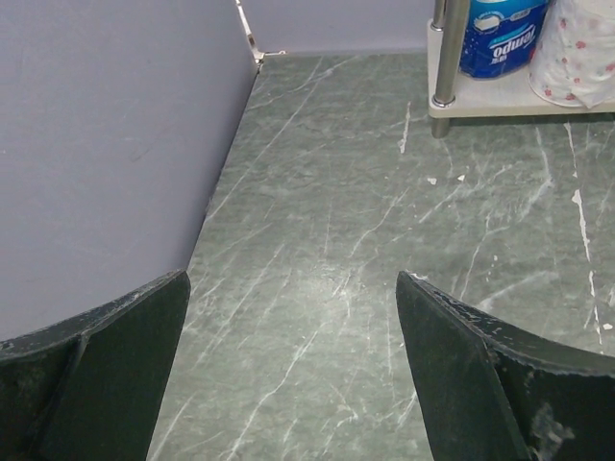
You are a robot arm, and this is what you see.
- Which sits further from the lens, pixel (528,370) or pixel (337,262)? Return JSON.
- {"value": "pixel (337,262)"}
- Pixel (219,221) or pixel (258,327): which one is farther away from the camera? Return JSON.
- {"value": "pixel (219,221)"}
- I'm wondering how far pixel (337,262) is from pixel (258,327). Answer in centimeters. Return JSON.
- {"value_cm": 13.1}
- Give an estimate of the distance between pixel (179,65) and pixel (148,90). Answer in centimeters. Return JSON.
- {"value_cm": 7.8}
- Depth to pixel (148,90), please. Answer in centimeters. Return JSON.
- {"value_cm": 45.8}
